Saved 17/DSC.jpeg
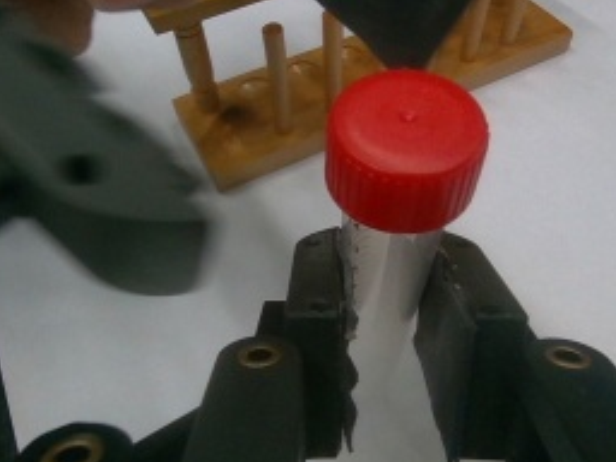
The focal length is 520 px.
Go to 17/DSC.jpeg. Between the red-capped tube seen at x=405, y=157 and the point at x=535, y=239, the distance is 22 cm.
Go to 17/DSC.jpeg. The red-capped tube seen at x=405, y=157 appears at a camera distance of 5 cm.
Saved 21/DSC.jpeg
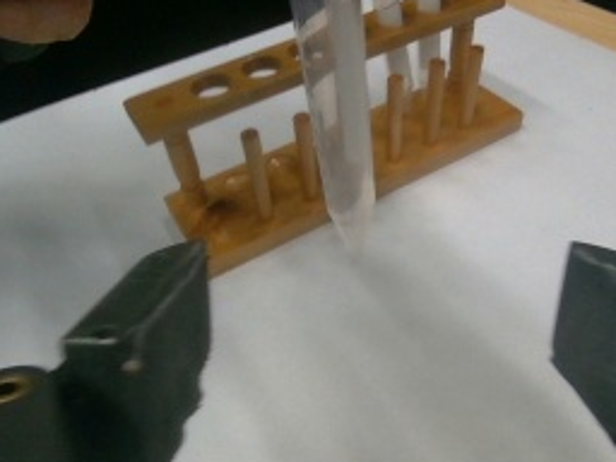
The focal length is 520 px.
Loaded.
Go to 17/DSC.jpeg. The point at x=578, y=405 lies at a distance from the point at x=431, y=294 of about 3 cm.
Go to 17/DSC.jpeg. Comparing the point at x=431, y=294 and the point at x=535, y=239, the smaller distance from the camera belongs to the point at x=431, y=294.
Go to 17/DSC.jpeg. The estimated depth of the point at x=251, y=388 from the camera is 6 cm.
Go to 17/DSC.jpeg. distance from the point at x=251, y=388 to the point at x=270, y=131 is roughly 23 cm
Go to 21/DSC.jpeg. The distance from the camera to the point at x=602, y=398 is 9 cm.
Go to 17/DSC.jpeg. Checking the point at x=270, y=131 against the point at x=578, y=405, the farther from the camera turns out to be the point at x=270, y=131.
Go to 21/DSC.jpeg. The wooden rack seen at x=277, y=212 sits 31 cm from the camera.
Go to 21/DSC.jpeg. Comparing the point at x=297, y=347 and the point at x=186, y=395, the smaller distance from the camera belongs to the point at x=186, y=395.
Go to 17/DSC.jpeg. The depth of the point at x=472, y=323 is 7 cm.
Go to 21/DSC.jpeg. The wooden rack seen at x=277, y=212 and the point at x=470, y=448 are 16 cm apart.
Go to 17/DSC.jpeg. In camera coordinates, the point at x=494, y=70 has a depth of 31 cm.
